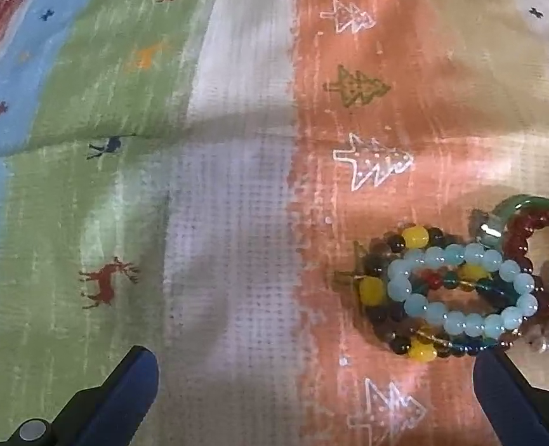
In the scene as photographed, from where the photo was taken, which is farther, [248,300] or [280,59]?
[280,59]

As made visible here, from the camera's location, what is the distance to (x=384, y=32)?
25.4 centimetres

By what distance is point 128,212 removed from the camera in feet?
0.65

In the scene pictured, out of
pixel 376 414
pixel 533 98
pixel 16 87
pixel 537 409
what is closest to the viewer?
pixel 537 409

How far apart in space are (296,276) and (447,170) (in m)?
0.10

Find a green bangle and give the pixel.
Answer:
(530, 206)

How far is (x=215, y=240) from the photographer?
193mm

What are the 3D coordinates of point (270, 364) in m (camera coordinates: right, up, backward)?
(-0.003, -0.064, -0.169)

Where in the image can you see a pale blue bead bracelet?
(461, 292)

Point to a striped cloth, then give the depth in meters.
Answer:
[244, 141], 0.200 meters

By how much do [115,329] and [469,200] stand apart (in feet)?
0.67

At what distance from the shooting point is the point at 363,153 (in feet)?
0.66

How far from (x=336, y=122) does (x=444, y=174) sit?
6.8 centimetres

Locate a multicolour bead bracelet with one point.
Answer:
[394,297]

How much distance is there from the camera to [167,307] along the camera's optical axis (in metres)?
0.18

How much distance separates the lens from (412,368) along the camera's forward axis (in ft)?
0.56

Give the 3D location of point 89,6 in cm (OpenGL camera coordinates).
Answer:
(-17.0, 19.4, -28.2)

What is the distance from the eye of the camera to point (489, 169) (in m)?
0.20

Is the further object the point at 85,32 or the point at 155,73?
the point at 85,32

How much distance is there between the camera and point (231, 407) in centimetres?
16.1

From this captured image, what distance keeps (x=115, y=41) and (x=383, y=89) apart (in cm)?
20.0
